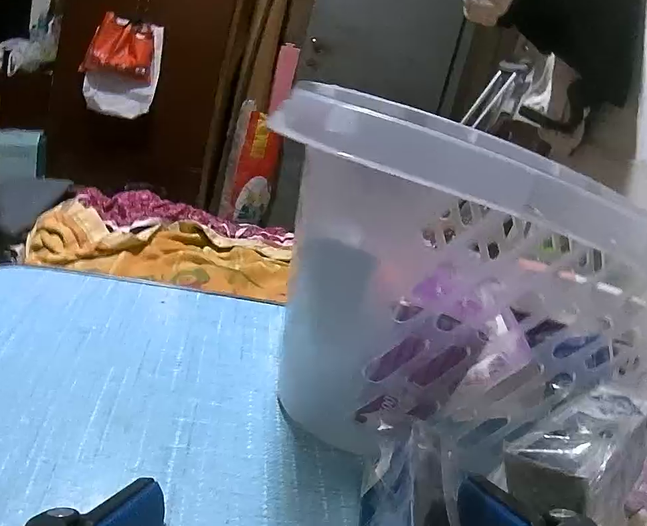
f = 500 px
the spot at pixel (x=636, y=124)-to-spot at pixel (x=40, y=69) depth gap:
0.93 meters
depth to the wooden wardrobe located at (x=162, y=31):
1.93 meters
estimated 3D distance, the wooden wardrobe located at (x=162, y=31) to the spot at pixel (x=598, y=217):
2.20 meters
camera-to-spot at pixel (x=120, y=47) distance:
1.89 meters
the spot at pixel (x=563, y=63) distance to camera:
1.09 meters
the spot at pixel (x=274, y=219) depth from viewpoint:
2.59 meters
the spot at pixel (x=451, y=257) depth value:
0.15 meters
